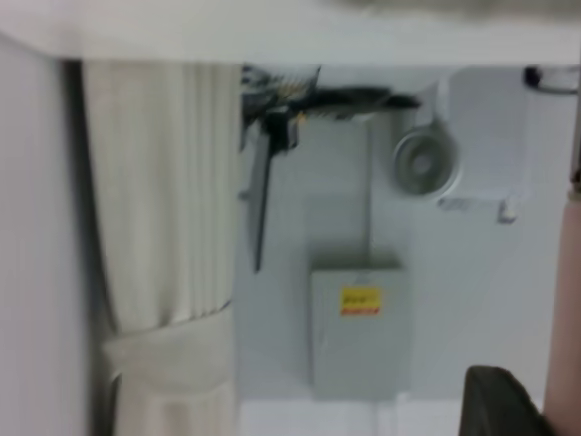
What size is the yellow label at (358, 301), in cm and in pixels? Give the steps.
Real size ≈ 20.5 cm
Endpoints: (340, 301), (381, 301)
Size in the image = 381 − 340 = 41 px
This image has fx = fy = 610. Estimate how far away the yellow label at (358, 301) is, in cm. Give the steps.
Depth = focal length × real size / size in the image = 610 × 20.5 / 41 = 305.0 cm
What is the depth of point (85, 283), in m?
0.731
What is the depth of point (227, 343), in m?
0.787
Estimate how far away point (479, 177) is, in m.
2.598
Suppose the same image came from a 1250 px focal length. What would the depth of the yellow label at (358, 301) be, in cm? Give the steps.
Depth = focal length × real size / size in the image = 1250 × 20.5 / 41 = 625.0 cm
